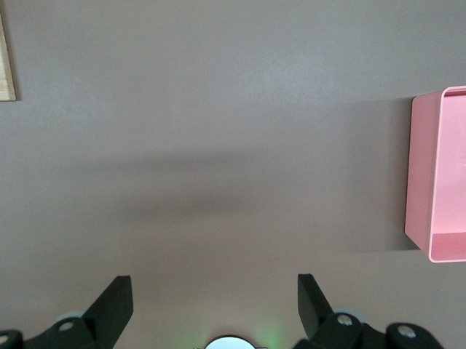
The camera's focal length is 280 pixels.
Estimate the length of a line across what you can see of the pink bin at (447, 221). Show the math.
Physical size: about 31.5 cm
Edge pixels: (435, 92), (435, 262)
Size in the image = 262 - 92 = 170 px
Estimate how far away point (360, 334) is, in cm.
9.7
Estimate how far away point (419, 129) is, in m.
0.544
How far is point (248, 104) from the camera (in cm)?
57.6
